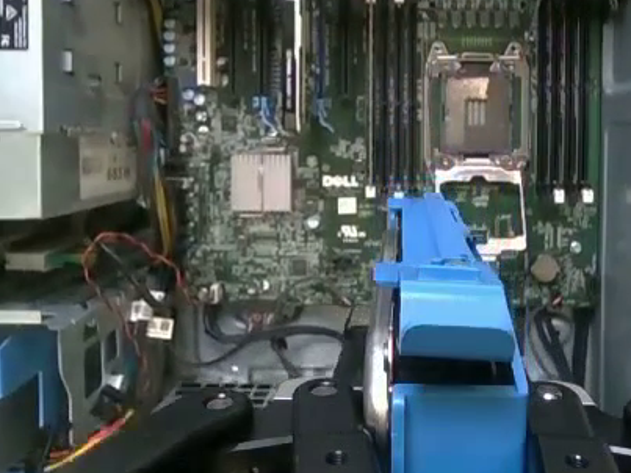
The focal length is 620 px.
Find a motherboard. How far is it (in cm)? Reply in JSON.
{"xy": [404, 49], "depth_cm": 44.9}
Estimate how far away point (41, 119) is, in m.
0.311
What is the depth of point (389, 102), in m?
0.451
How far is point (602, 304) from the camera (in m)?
0.451
